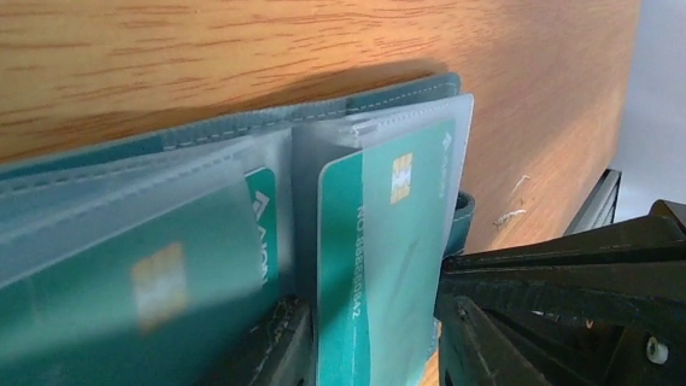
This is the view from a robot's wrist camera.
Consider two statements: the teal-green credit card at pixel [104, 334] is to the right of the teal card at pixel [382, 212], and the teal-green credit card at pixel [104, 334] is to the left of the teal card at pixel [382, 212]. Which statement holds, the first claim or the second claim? the second claim
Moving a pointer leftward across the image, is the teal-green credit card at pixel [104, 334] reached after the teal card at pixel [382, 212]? yes
